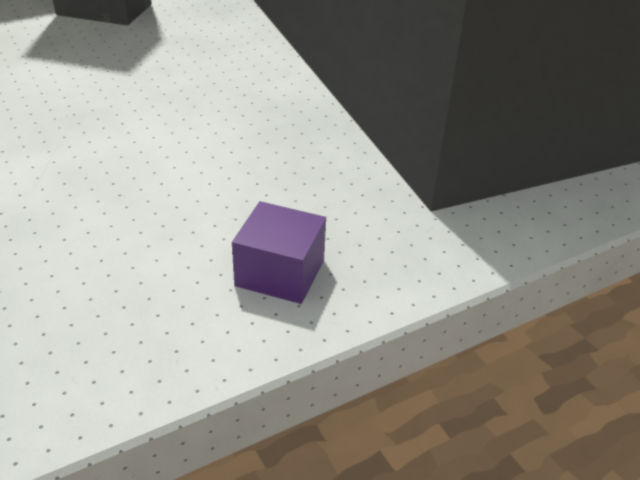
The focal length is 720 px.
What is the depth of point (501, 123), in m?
0.30
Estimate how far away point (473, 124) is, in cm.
29.2
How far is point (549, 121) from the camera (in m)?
0.31
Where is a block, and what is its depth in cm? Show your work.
Location: (279, 251)
Endpoints: (266, 294), (288, 208)
Span in the image = √((288 - 266)² + (294 - 208)²) = 89 px
Real span ≈ 3.4 cm
Distance = focal length × real span / span in the image = 720 × 3.4 / 89 = 27.5 cm
